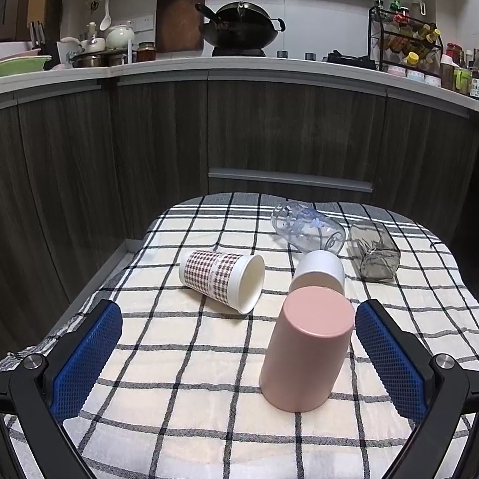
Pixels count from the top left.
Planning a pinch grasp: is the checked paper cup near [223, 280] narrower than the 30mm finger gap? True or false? False
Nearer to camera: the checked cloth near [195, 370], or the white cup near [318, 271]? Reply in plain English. The checked cloth, I think.
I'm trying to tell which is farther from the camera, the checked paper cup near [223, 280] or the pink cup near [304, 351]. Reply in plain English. the checked paper cup
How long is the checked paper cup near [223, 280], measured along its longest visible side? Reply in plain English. I make the checked paper cup near [223, 280] about 104mm.
